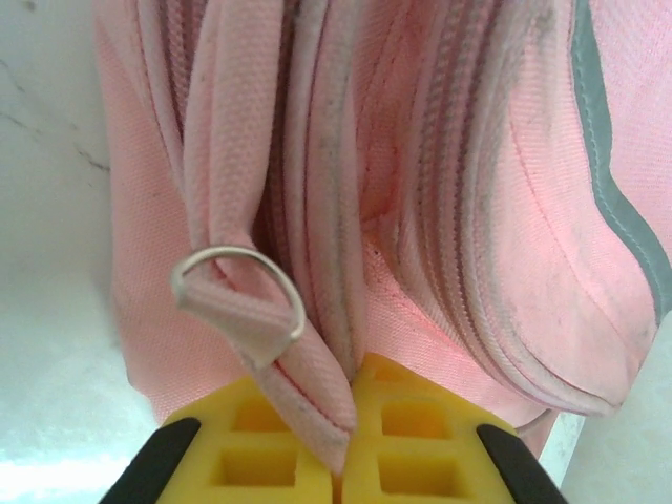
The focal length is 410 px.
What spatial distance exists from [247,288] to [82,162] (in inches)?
2.01

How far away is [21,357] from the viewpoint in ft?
0.283

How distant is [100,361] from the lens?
3.83 inches

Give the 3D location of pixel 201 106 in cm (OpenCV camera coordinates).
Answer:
(-2.1, -2.3, 6.5)

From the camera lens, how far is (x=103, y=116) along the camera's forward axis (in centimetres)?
8.7

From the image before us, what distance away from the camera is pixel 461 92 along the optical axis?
0.224 feet

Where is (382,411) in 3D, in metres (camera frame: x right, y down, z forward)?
(0.009, 0.027, 0.070)

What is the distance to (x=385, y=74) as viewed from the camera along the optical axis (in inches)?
3.14

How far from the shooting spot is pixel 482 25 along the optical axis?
0.213 ft

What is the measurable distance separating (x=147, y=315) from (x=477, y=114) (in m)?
0.081

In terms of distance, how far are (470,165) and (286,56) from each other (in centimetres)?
3.6

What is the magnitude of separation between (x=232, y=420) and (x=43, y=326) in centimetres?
5.2

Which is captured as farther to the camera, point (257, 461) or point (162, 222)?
point (162, 222)

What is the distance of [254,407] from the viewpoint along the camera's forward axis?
72mm

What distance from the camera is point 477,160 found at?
0.071m

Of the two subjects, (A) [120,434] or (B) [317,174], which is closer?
(B) [317,174]

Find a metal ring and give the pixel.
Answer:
(236, 294)
